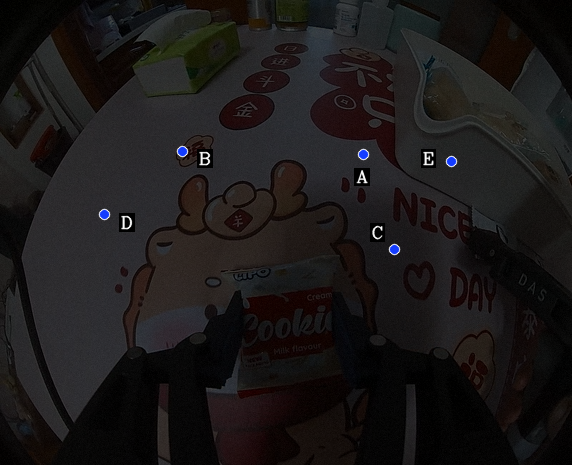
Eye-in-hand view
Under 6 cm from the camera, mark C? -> No
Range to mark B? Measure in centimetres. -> 17.5 cm
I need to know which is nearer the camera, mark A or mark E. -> Mark E
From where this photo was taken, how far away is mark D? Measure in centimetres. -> 15.6 cm
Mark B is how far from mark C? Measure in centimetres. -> 19.7 cm
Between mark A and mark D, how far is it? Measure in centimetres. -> 24.5 cm
